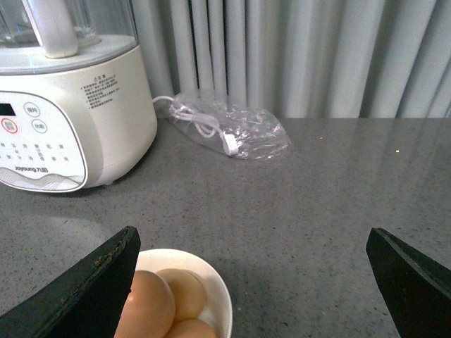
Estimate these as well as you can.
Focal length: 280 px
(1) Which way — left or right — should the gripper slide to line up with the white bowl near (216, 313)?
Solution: left
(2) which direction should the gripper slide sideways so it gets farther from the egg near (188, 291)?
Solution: right
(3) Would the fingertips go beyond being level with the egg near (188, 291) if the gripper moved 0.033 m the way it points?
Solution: no
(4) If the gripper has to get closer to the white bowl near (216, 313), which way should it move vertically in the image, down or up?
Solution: down
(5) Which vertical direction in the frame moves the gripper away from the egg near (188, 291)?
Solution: up
